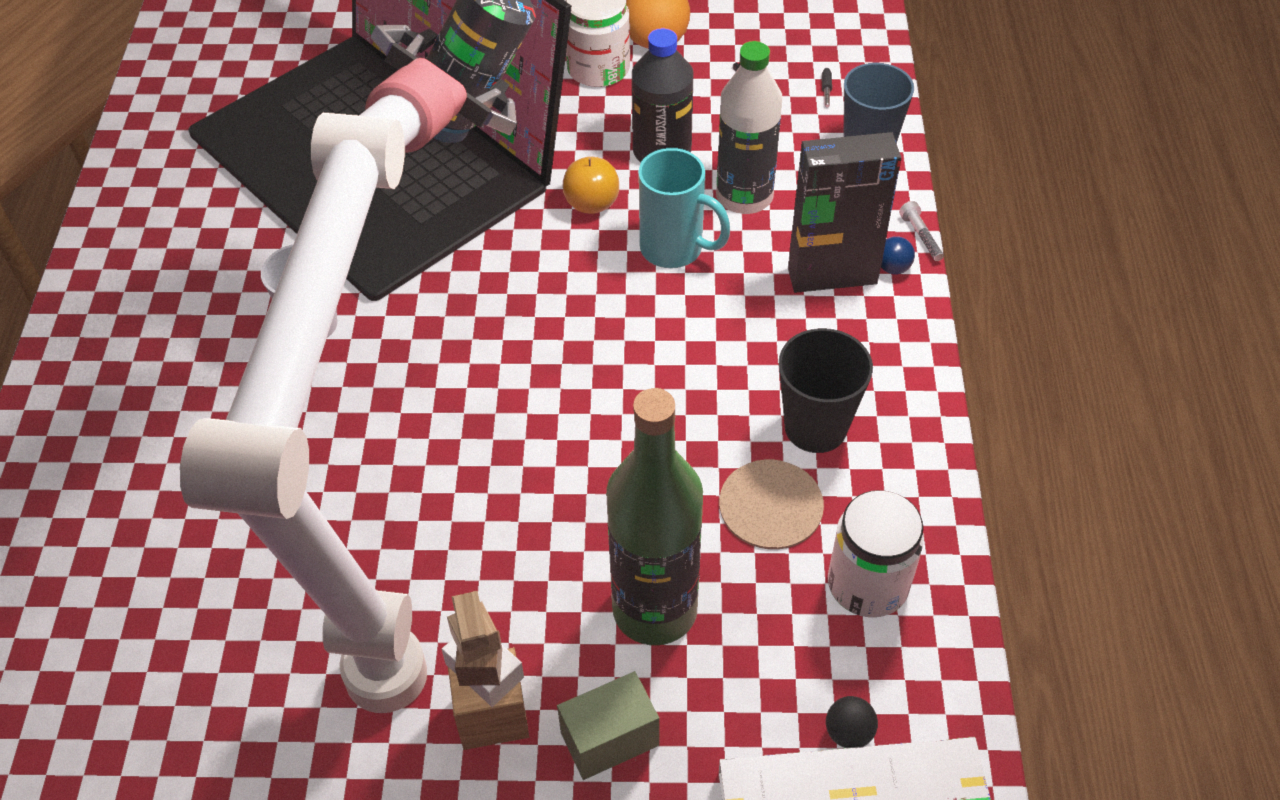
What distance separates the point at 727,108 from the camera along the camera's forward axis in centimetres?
142.1

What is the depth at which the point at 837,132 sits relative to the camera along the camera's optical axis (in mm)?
1601

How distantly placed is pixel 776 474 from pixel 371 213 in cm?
54.1

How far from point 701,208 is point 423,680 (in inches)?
22.10

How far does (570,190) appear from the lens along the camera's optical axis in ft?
4.894

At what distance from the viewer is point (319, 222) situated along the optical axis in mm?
969

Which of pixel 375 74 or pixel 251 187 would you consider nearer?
pixel 251 187

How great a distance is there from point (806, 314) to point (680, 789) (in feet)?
1.724

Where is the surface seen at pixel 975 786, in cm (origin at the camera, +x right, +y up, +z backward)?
(26.7, -30.8, -110.5)

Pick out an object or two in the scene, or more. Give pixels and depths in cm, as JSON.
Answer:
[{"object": "bolt", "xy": [925, 235], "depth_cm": 148.1}, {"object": "jar", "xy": [479, 49], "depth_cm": 121.1}]

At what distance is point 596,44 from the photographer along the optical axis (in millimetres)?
1595

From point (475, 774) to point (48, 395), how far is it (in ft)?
1.971

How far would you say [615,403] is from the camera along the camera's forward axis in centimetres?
137.0

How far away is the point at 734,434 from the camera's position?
1.346 metres

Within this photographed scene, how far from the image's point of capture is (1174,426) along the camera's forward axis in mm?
2096

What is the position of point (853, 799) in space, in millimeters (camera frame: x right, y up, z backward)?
(169, -316, -1100)

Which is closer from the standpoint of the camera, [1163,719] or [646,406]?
[646,406]

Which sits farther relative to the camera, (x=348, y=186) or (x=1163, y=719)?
(x=1163, y=719)
